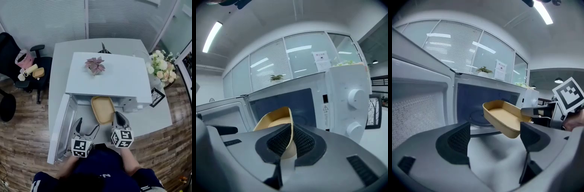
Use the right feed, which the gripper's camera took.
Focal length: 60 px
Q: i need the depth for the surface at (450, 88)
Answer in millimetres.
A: 138 mm
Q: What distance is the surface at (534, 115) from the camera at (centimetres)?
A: 12.4 cm
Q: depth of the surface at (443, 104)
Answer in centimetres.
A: 12.7 cm
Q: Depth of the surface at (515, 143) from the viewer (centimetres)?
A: 18.9 cm
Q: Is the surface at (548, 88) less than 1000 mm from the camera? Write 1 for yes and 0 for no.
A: 0
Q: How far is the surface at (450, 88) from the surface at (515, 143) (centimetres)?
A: 32.3 cm
